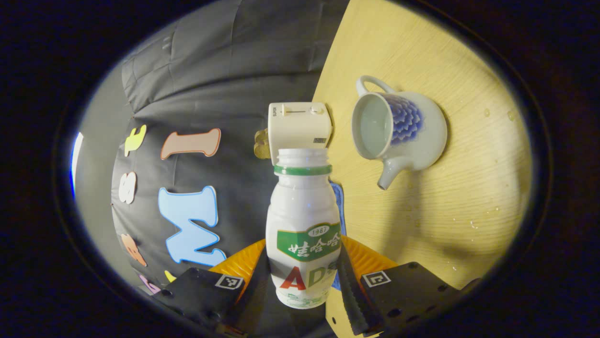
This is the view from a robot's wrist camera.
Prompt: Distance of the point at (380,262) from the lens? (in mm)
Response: 78

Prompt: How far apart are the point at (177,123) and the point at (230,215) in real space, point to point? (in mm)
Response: 608

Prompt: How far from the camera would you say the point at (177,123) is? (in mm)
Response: 569

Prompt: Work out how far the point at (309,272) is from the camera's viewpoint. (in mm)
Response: 84

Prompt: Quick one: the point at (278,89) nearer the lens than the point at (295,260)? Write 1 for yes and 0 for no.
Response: 0

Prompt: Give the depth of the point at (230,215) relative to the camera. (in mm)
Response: 447

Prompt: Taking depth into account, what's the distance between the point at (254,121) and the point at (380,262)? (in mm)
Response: 622

